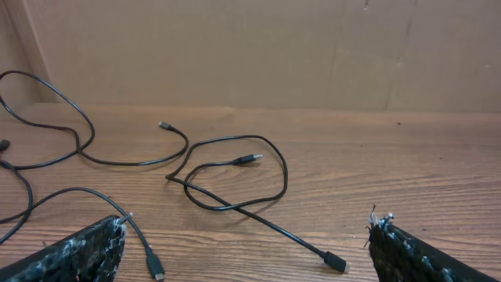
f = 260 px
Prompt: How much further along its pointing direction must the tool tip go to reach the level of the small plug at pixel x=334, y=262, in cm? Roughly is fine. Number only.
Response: 10

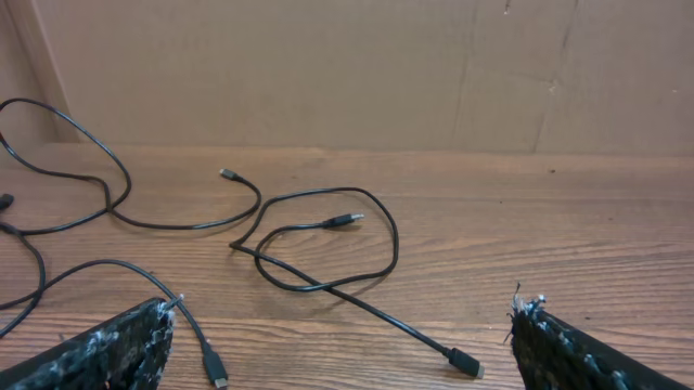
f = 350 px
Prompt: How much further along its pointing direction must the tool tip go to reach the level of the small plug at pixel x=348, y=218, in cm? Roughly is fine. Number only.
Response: 29

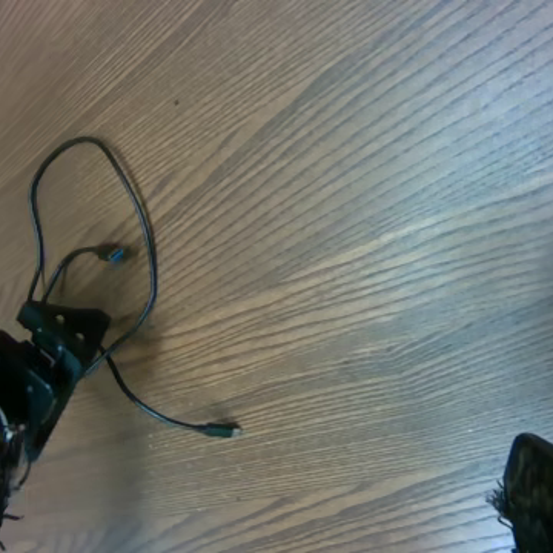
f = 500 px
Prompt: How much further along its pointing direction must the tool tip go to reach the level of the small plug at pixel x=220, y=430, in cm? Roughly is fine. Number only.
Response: 26

